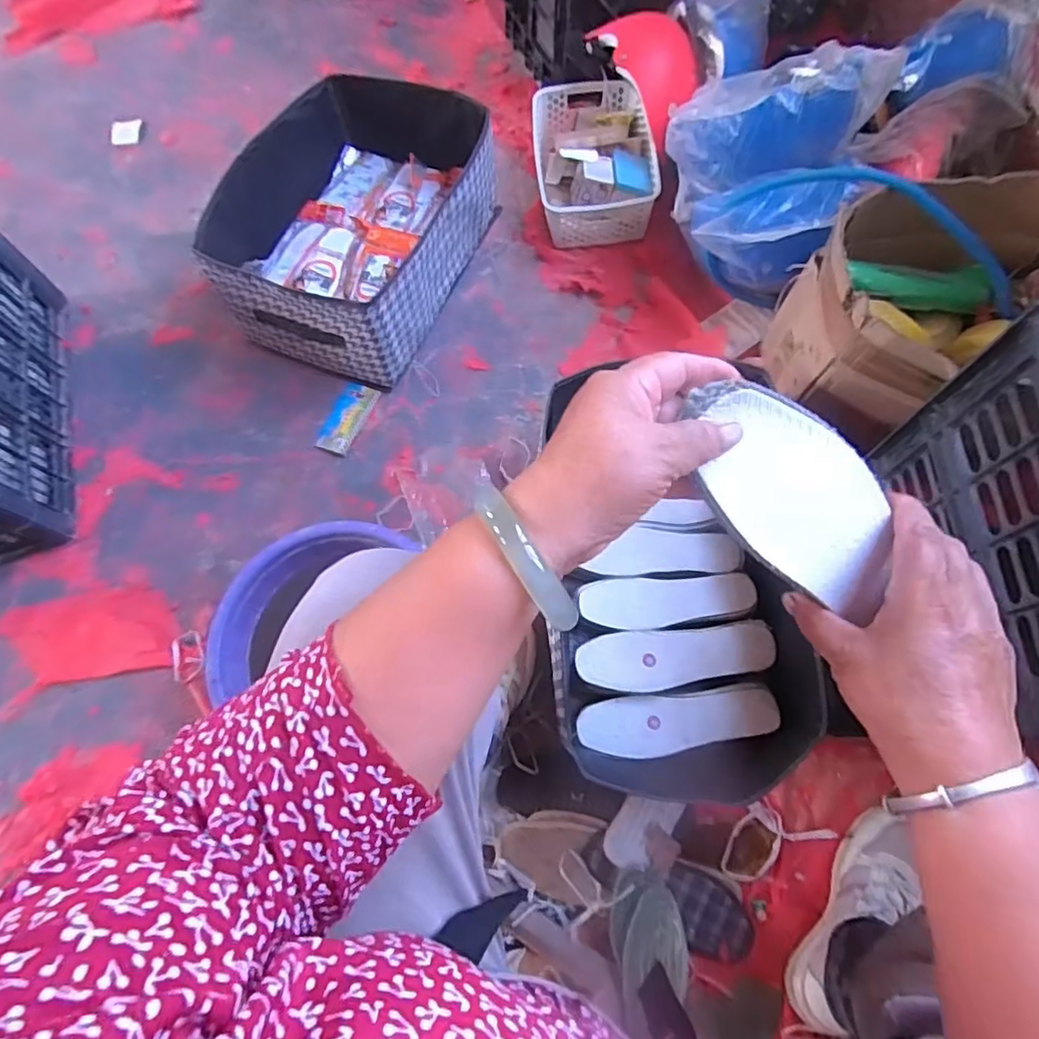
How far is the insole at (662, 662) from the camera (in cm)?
70.9
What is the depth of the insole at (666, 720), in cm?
69.3
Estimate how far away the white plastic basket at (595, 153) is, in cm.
104.5
